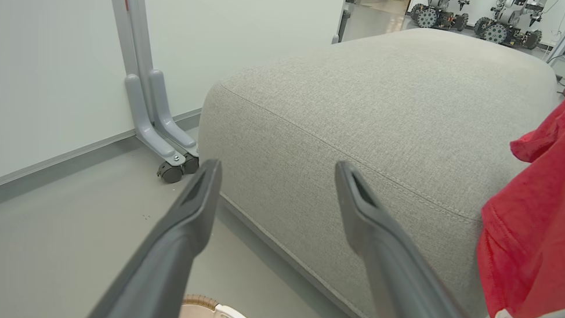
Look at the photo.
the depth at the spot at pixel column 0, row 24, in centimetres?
47.6

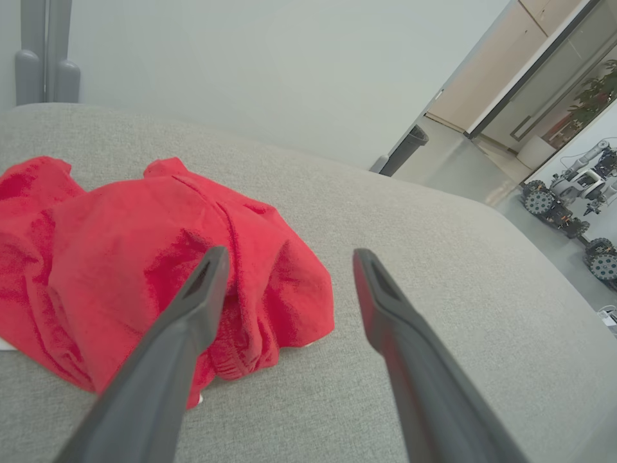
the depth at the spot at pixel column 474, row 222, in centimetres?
66.1

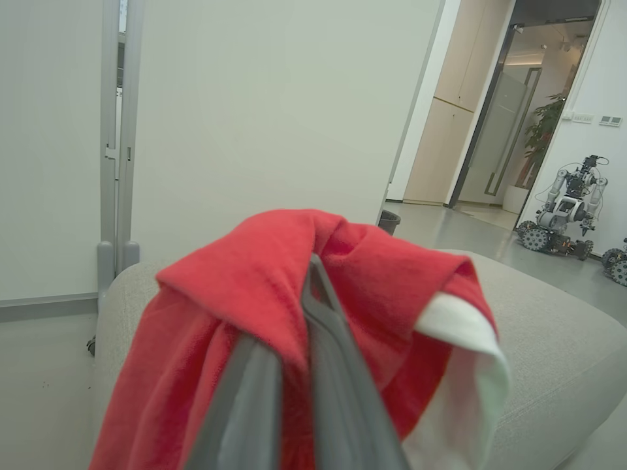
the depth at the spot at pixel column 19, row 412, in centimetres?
55.7

